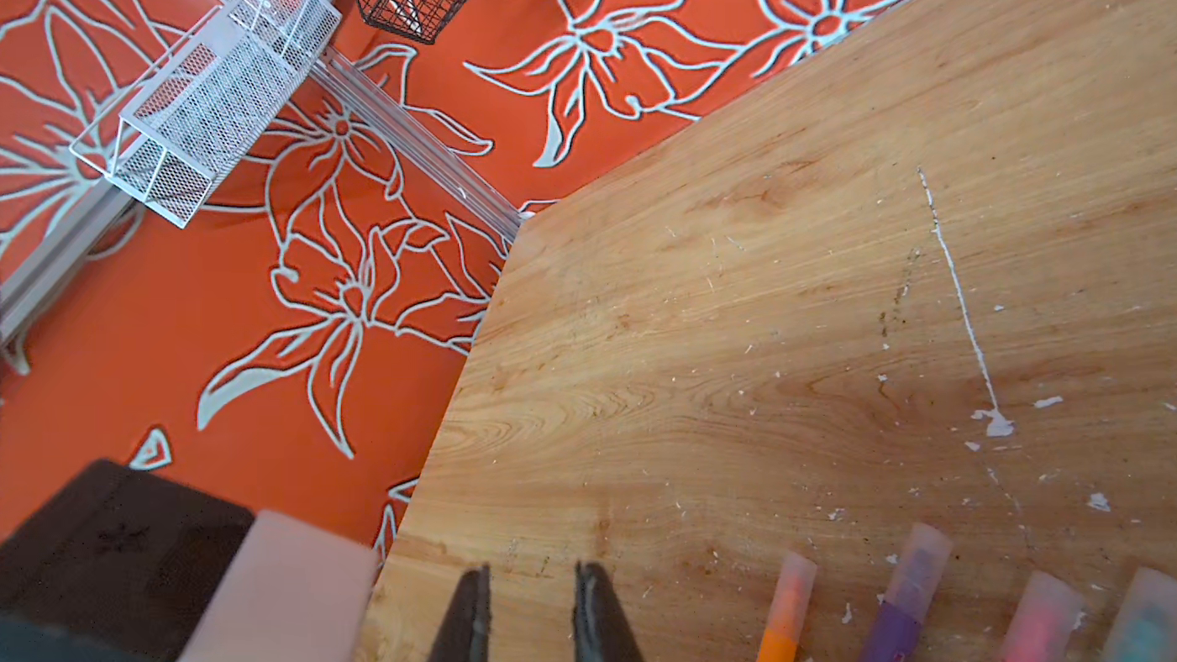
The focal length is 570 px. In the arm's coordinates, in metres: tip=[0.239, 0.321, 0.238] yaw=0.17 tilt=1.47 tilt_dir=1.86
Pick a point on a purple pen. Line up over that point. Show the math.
Purple pen: at (897, 628)
Going straight down, the gripper lands at: (527, 597)
Gap right in the picture ≈ -0.013 m, after correcting for the viewing angle (in raw pixels, the point is right of the landing spot)
Gap up in the picture ≈ 0.064 m, after correcting for the viewing angle (in raw pixels, the point is below the landing spot)
Picture right, in the arm's axes = (cos(yaw), sin(yaw)) = (cos(0.17), sin(0.17)) = (0.986, 0.169)
Picture up, in the arm's axes = (-sin(yaw), cos(yaw)) = (-0.169, 0.986)
Move = gap right · picture right + gap up · picture up = -0.013 · (0.986, 0.169) + 0.064 · (-0.169, 0.986) = (-0.024, 0.061) m
New position = tip + move = (0.239, 0.321) + (-0.024, 0.061) = (0.215, 0.382) m
Distance to move = √((-0.024)² + 0.061²) = 0.066 m
Lined up already (within 0.02 m)? 0.066 ≥ 0.02, so no
